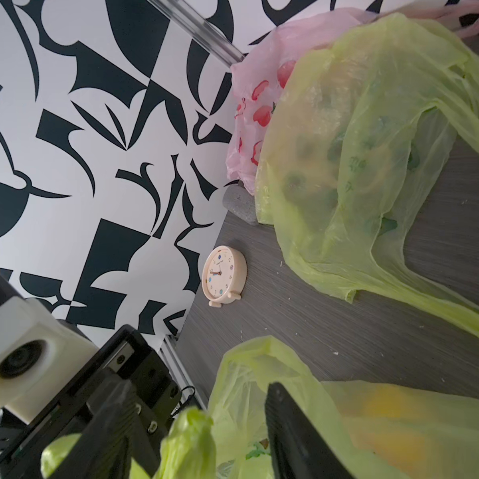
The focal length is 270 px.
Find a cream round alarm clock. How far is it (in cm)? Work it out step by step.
Pixel: (222, 273)
Edge pixels: (219, 306), (229, 247)
Size in the image = sqrt((229 - 219)**2 + (306 - 247)**2) = 60 px
Real size ~ 13.0 cm
Depth = focal length * real size / size in the image = 270 * 13.0 / 60 = 58.5 cm
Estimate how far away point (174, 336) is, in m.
0.812
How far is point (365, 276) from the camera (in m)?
0.358
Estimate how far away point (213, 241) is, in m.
0.808
